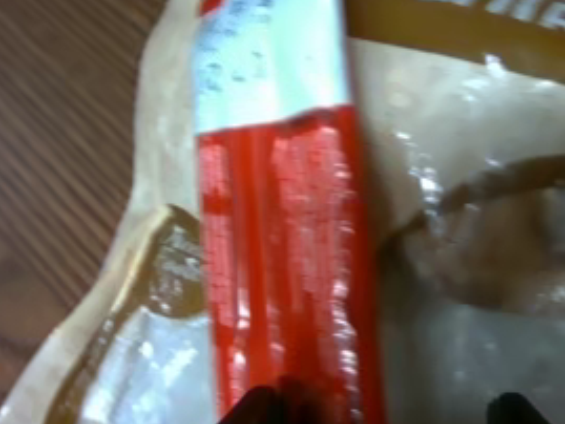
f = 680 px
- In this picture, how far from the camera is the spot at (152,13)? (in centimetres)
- Maybe 16.2 cm.
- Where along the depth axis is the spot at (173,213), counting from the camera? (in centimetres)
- Estimated at 14.2 cm.
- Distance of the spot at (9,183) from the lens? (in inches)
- 7.0 in or so.
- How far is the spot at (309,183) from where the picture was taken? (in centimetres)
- 9.7 cm, roughly.
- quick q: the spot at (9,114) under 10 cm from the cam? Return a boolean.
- False
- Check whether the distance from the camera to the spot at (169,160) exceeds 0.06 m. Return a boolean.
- True
